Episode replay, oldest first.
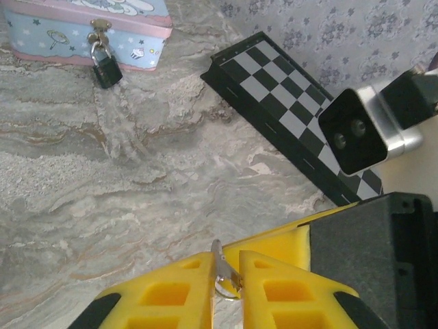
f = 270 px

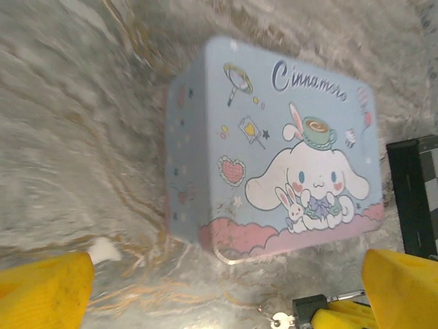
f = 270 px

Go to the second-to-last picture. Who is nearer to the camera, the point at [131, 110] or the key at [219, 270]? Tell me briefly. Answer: The key at [219, 270], it seems.
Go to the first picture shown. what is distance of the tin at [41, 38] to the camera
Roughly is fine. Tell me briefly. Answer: 11 inches or so.
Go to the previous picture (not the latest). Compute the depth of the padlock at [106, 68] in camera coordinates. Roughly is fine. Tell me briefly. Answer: Estimated at 13 inches.
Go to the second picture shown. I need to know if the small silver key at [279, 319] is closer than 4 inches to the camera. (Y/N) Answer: N
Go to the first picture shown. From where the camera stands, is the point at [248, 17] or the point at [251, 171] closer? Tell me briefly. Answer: The point at [251, 171] is closer to the camera.
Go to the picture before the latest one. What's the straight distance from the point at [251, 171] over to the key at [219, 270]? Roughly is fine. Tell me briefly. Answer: It's about 11 inches.
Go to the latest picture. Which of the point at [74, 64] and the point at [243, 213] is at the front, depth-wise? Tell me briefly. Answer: the point at [243, 213]
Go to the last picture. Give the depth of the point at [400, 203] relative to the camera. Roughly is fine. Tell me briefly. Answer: Around 15 inches.
